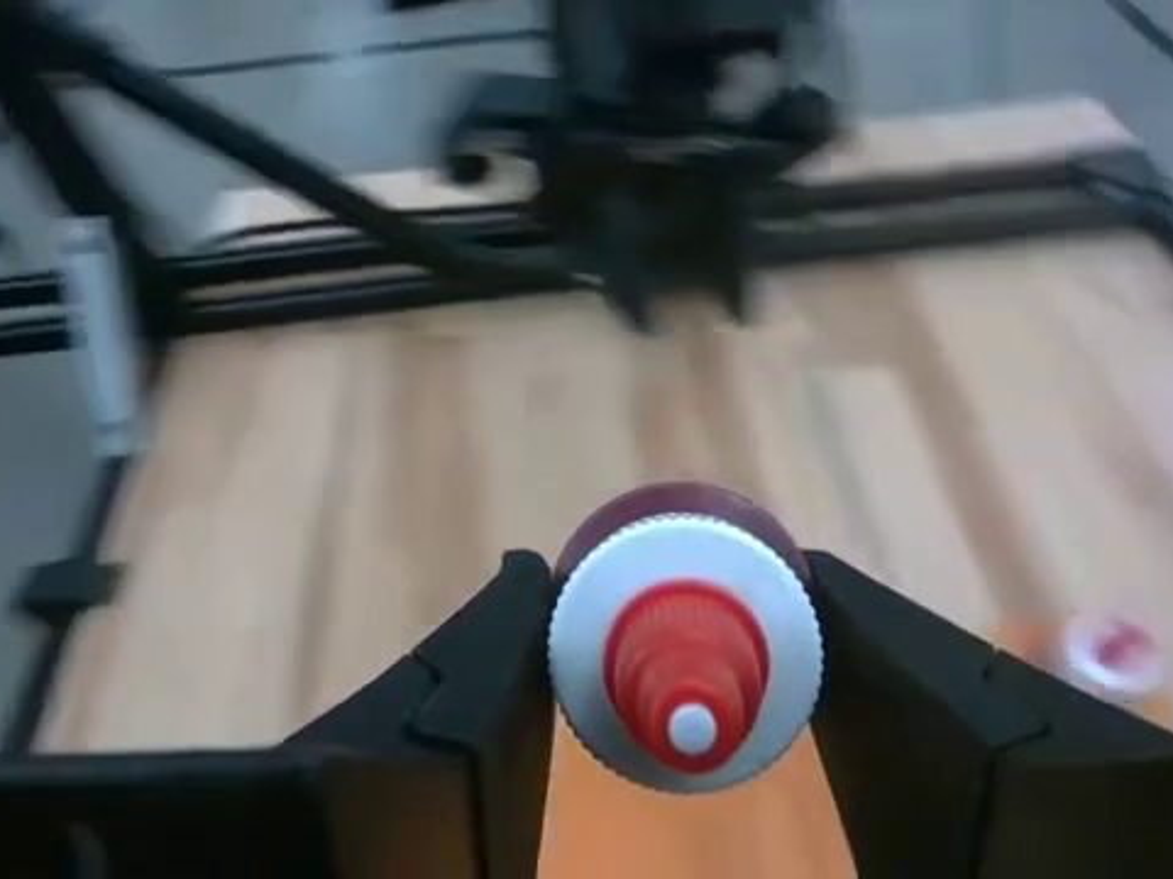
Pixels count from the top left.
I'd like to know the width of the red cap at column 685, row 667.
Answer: 16 mm
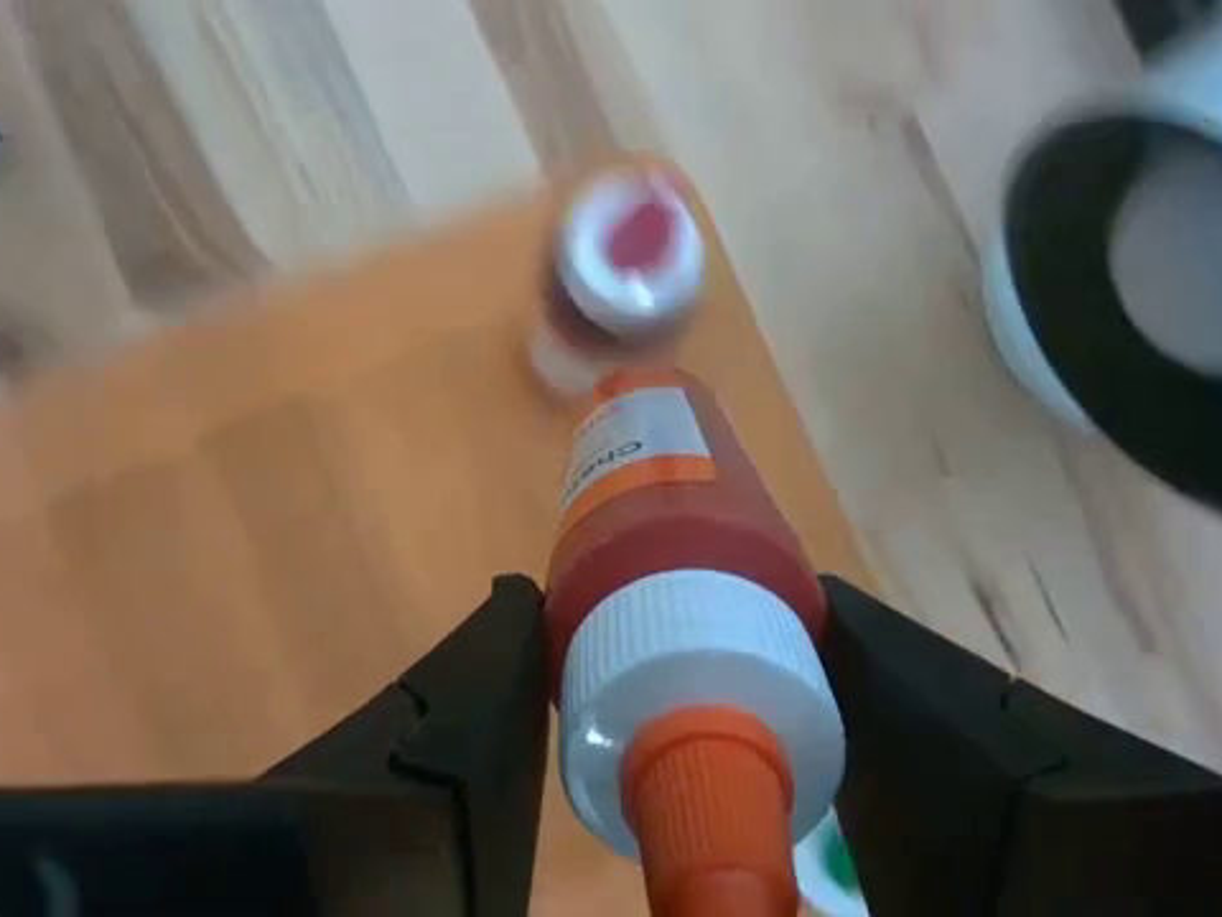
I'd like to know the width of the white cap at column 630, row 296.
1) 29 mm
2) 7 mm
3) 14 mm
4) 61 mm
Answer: 1)
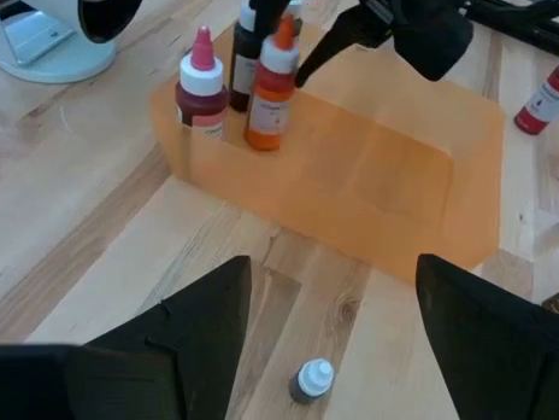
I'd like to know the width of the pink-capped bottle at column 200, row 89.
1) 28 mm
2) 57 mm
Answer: 1)
